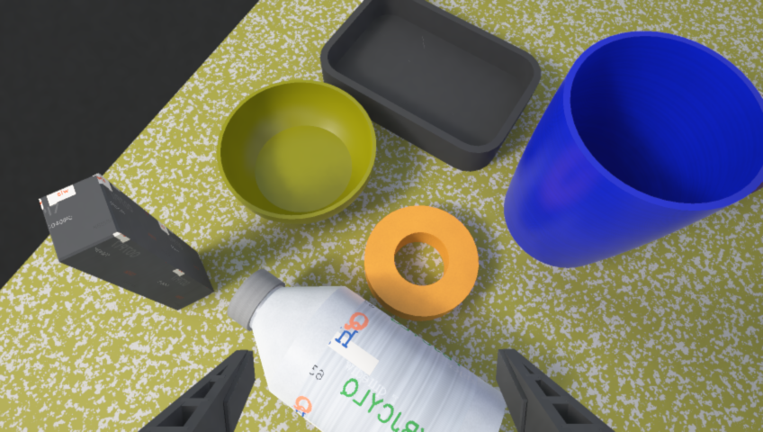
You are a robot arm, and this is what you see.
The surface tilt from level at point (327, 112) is 56°.
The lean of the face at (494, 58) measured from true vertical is 0°.
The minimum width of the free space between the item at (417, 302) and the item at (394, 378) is 0.4 in.
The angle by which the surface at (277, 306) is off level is 35°.
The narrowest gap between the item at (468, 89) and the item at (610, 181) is 0.7 in.
